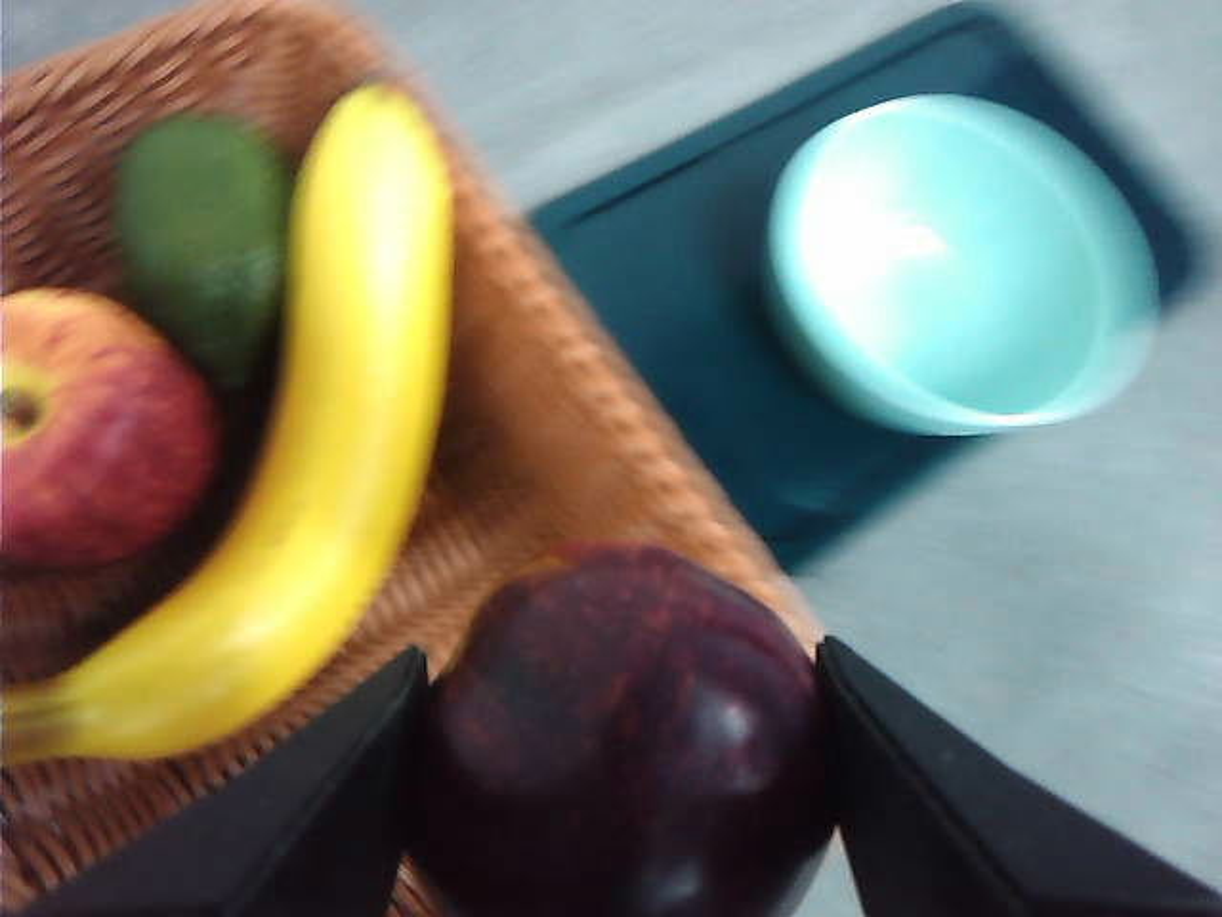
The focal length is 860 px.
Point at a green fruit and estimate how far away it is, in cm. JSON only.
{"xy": [201, 230], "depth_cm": 24.4}
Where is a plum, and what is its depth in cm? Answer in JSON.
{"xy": [621, 734], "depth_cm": 9.5}
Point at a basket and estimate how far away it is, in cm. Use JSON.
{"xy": [556, 423], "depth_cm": 26.3}
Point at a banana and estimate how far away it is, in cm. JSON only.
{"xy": [316, 440], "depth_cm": 23.8}
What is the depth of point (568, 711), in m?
0.097
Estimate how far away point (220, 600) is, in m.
0.223
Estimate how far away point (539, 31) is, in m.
0.361
